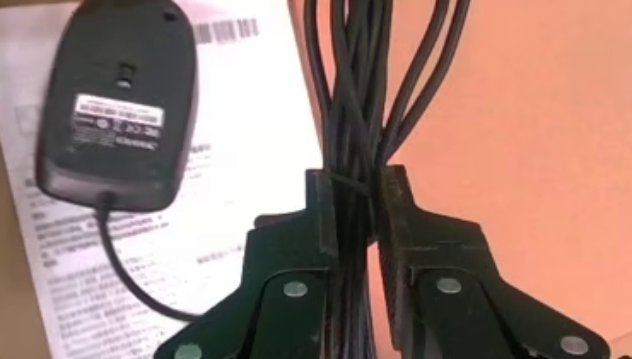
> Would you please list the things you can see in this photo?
I can see a black computer mouse, a bundle of black cable, a white printed sheet, an orange surface and the gripper's two dark jaws.
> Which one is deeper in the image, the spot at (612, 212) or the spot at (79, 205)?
the spot at (612, 212)
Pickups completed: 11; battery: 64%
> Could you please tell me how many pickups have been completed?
11 pickups have been completed.
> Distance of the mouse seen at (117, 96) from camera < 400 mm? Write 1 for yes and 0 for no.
1
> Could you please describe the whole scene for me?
A dark gripper has its two jaws on either side of a bundle of black cable, over an orange surface. To the left, a black computer mouse lies upside down with its label showing. A white printed sheet of paper is underneath it.
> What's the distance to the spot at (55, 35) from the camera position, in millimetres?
319 mm
